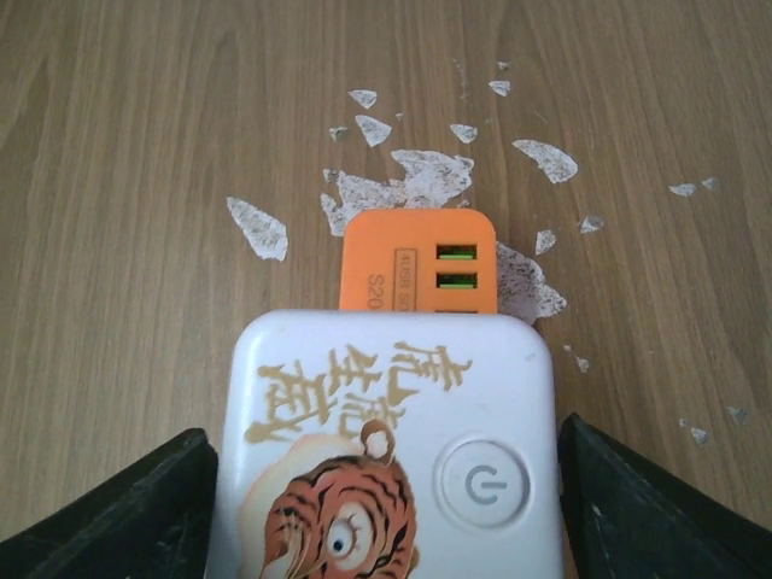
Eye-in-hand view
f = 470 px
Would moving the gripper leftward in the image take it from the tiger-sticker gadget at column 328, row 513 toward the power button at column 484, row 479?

no

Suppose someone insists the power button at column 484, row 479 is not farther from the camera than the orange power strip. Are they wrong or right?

right

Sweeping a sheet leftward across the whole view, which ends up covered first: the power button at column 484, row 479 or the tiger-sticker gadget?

the power button

